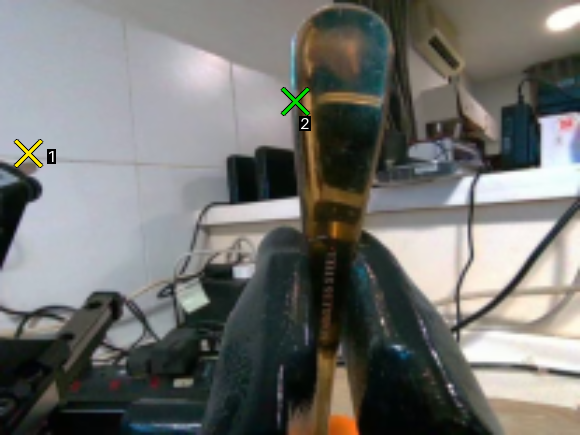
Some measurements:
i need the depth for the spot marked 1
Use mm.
I'd estimate 579 millimetres.
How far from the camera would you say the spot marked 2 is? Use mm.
The camera is 74 millimetres from the spot marked 2.
